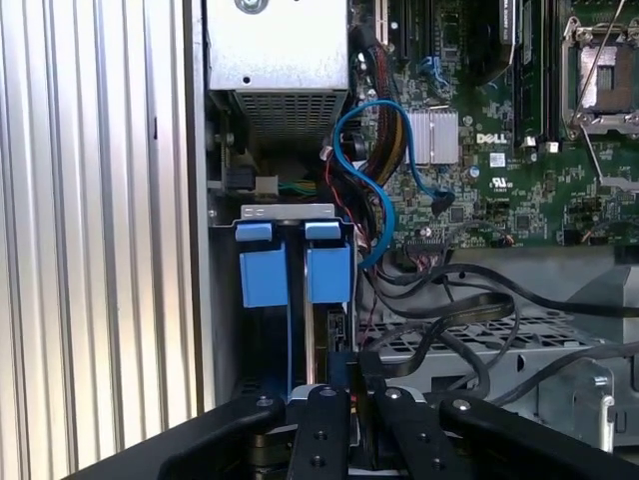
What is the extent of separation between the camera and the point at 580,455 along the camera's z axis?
0.08 metres

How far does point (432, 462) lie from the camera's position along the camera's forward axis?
7.8cm

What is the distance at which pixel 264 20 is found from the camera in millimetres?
173

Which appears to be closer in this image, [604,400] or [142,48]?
[604,400]

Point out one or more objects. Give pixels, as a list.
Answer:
- blue data wire (388, 217)
- black disk wire connector (351, 369)

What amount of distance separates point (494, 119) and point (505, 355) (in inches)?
7.56

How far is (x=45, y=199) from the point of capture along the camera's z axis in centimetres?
32.9

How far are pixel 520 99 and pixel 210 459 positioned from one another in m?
0.34

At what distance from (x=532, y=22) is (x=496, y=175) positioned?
0.12 metres

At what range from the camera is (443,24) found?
321 millimetres

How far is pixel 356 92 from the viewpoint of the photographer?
292mm

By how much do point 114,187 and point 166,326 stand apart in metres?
0.13

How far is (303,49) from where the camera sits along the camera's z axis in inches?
6.87

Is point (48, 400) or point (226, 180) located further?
point (48, 400)

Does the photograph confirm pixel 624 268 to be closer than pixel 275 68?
No

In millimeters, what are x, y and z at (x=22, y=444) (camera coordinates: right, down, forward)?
(-259, 173, 339)

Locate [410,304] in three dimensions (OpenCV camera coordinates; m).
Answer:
(0.079, 0.052, 0.343)

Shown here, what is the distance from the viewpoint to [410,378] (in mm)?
252
